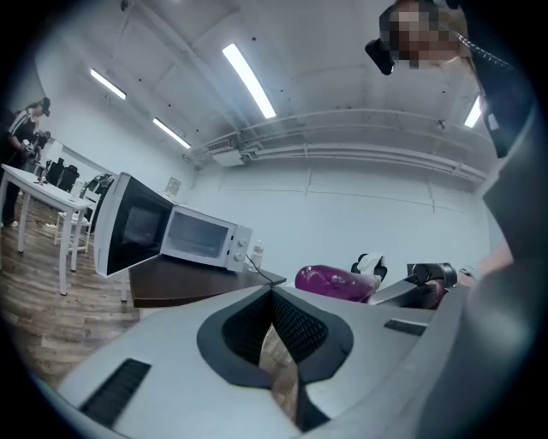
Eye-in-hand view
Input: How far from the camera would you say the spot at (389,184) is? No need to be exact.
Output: Approximately 6 ft.
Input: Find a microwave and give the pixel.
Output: (200,241)
